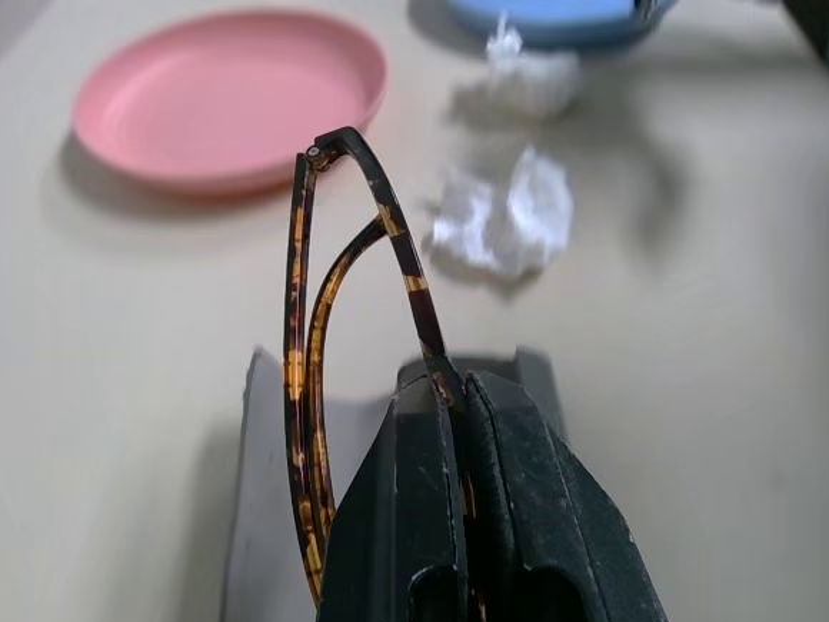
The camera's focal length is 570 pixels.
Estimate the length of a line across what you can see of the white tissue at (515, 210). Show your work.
Actual size: about 6.5 cm
Edge pixels: (447, 188), (569, 229)
Size in the image = sqrt((569 - 447)^2 + (229 - 188)^2) = 129 px
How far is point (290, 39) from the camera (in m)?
0.393
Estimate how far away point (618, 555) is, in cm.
6.0
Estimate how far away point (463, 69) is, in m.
0.376
